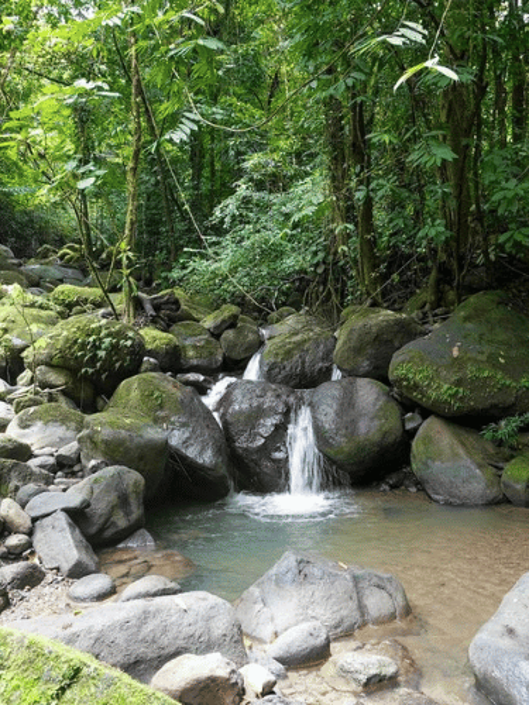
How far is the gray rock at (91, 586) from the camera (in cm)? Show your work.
Opposite edges: (67, 596), (114, 583)
Physical span ≈ 39.6 cm
Span in pixels = √((114 − 67)² + (596 − 583)²) = 49 px
Focal length ≈ 600 px
Depth = focal length × physical span ÷ span in pixels = 600 × 39.6 ÷ 49 = 484.9 cm
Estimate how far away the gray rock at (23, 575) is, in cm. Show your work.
Opposite edges: (4, 579), (44, 571)
Physical span ≈ 33.4 cm
Span in pixels = √((44 − 4)² + (579 − 571)²) = 41 px
Depth = focal length × physical span ÷ span in pixels = 600 × 33.4 ÷ 41 = 488.8 cm
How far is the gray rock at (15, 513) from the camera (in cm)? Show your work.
Opposite edges: (1, 500), (29, 534)
Physical span ≈ 39.5 cm
Span in pixels = √((29 − 1)² + (534 − 500)²) = 44 px
Depth = focal length × physical span ÷ span in pixels = 600 × 39.5 ÷ 44 = 538.6 cm
